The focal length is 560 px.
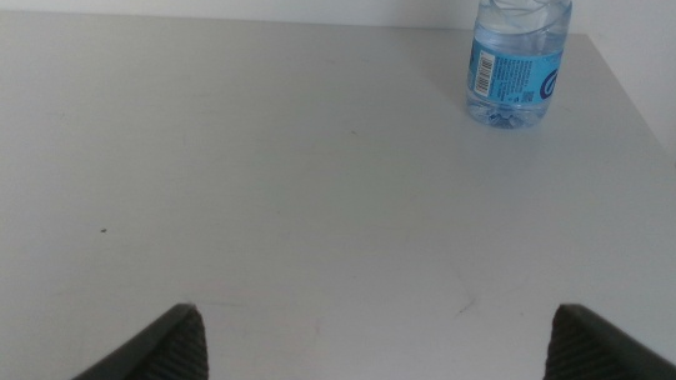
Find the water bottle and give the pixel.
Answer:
(519,48)

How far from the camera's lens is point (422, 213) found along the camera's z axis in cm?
36.3

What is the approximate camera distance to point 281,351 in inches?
10.91

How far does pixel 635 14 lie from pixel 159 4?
0.499 m

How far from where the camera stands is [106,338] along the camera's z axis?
284 millimetres

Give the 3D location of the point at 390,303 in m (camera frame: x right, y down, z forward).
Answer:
(0.028, 0.061, 0.302)

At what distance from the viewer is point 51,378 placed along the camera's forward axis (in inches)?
10.46

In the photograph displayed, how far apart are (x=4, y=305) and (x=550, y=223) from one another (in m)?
0.316

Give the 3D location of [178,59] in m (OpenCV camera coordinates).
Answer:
(-0.152, -0.124, 0.543)

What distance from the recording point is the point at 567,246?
33.8 cm

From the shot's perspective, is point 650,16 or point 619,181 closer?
point 619,181

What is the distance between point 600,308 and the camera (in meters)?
0.299

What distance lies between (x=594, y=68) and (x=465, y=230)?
11.47 inches

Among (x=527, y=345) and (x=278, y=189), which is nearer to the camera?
(x=527, y=345)

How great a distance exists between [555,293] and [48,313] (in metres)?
0.269

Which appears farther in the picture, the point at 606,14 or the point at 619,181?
the point at 606,14

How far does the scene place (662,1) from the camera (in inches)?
22.12

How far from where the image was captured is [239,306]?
301 millimetres
